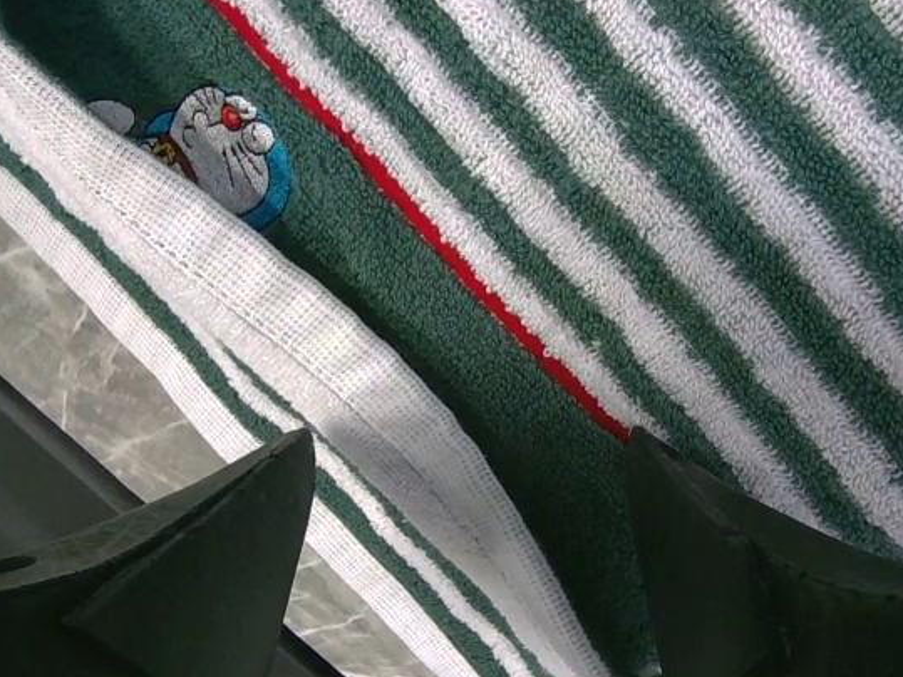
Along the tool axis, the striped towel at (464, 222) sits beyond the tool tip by 31 mm.
